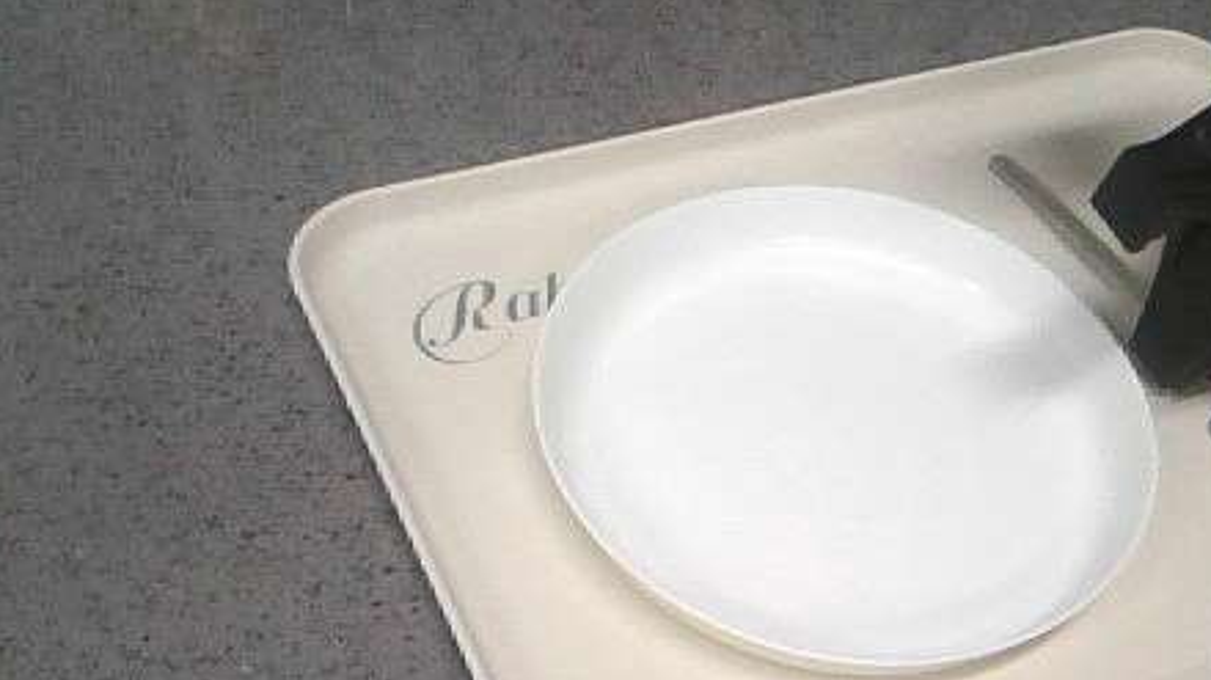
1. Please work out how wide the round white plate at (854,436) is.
181 millimetres
